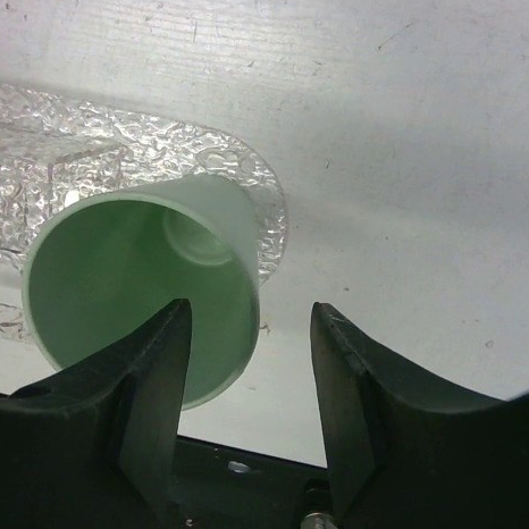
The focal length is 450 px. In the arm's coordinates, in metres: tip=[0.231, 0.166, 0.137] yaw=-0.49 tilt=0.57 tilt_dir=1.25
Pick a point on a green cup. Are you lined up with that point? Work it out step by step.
Green cup: pixel (122, 253)
Spot straight below the gripper: (250, 306)
Gap right in the image ≈ -0.070 m
Gap up in the image ≈ -0.003 m
Image right, in the arm's axes = (cos(yaw), sin(yaw)) = (cos(-0.49), sin(-0.49)) = (0.882, -0.471)
Image up, in the arm's axes = (-sin(yaw), cos(yaw)) = (0.471, 0.882)
Move = gap right · image right + gap up · image up = -0.070 · (0.882, -0.471) + (-0.003) · (0.471, 0.882) = (-0.063, 0.030) m
Goal = tip + move = (0.231, 0.166) + (-0.063, 0.030) = (0.168, 0.196) m
Distance to move = √((-0.063)² + 0.030²) = 0.070 m
Lined up (within 0.02 m)? 0.070 ≥ 0.02, so no
